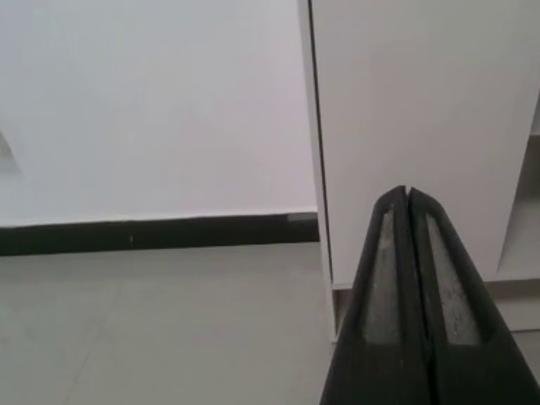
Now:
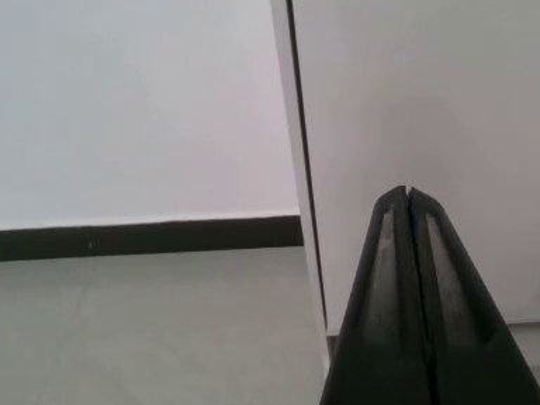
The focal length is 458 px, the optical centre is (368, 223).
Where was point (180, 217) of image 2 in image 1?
[210, 212]
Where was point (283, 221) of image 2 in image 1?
[297, 218]
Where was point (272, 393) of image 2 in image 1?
[287, 351]
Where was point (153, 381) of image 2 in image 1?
[186, 344]
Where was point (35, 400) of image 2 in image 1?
[87, 359]
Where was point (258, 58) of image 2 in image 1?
[279, 77]
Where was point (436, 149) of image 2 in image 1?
[412, 118]
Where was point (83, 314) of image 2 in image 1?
[125, 293]
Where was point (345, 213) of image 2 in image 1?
[349, 169]
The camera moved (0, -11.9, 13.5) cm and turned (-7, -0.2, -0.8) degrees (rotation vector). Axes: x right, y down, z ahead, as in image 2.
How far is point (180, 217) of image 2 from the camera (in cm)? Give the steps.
Same point in image 1: (210, 212)
Lens distortion: small
Without the rotation = (210, 212) rotated by (7, 0.2, 0.8) degrees = (211, 153)
Shift in y = 153 - 217 = -64 px
Pixels from centre = 153 - 223 = -70 px
Depth = (focal length * move down - pixels from centre * move ahead) / shift = (458 * (-11.9) - (-70) * 13.5) / (-64) = (-5450.2 - (-945)) / (-64) = -4505.2 / (-64) = 70.4 cm
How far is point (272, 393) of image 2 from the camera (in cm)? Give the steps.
Same point in image 1: (287, 351)
Lens distortion: small
Without the rotation = (287, 351) rotated by (7, 0.2, 0.8) degrees = (289, 291)
Shift in y = 291 - 393 = -102 px
Pixels from centre = 291 - 223 = 68 px
Depth = (focal length * move down - pixels from centre * move ahead) / shift = (458 * (-11.9) - 68 * 13.5) / (-102) = (-5450.2 - 918) / (-102) = -6368.2 / (-102) = 62.4 cm
